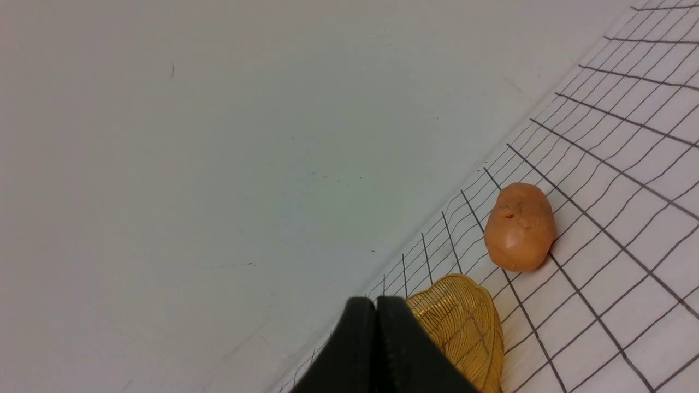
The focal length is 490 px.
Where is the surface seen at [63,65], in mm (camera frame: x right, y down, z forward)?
(-430, -203, 721)

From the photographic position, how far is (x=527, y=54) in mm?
709

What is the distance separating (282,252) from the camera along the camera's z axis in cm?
84.2

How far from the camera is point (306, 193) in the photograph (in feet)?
2.626

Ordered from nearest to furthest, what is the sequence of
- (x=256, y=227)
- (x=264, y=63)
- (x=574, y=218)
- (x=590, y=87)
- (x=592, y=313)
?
(x=592, y=313)
(x=574, y=218)
(x=590, y=87)
(x=264, y=63)
(x=256, y=227)

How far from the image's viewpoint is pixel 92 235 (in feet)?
2.720

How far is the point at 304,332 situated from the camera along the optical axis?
90.3cm

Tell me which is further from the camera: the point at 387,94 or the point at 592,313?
the point at 387,94

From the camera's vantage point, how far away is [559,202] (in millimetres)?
508

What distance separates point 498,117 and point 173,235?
1.829 ft

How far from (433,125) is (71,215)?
23.79 inches

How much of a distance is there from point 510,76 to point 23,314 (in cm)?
92.1

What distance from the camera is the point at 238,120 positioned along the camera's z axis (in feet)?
2.481

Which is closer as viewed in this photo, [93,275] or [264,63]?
[264,63]

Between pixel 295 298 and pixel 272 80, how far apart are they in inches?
14.93

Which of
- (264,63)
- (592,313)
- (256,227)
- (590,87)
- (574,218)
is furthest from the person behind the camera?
(256,227)

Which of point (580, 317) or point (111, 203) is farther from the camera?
point (111, 203)

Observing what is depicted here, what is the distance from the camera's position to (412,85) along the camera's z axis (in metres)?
0.730

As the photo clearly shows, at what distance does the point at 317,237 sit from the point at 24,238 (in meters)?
0.487

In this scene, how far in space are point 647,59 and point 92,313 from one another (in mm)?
934

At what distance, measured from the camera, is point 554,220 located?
493 mm

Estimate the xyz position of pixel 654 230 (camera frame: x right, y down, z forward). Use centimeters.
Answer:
(21.8, 1.9, 36.9)

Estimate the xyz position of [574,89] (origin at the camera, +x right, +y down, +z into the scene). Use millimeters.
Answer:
(284, -153, 659)
